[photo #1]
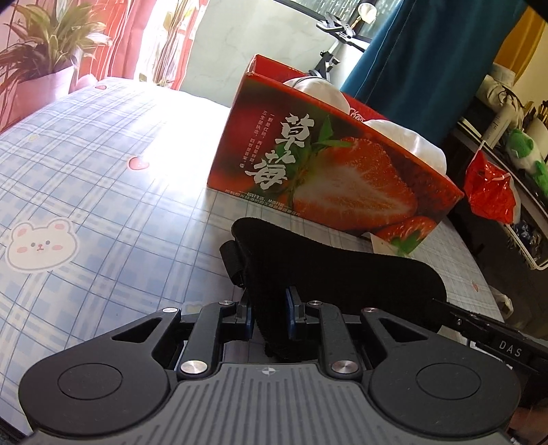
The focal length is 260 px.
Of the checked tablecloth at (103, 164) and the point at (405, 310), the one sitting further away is the checked tablecloth at (103, 164).
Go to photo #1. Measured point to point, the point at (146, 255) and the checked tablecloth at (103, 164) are 127 mm apart.
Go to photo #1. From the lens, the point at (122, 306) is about 146 mm away.
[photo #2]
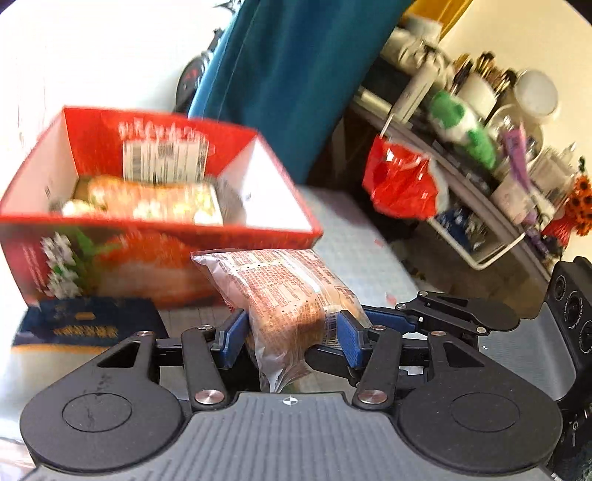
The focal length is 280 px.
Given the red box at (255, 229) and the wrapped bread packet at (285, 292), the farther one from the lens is the red box.
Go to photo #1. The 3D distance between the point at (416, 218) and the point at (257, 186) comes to 209 mm.
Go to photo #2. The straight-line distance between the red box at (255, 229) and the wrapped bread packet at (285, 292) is 82 mm.
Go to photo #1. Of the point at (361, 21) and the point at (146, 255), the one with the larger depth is the point at (361, 21).
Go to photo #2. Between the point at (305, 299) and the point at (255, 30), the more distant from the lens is the point at (255, 30).
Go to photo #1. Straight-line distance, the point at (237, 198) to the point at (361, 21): 2265 mm.
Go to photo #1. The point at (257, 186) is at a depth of 266 mm.
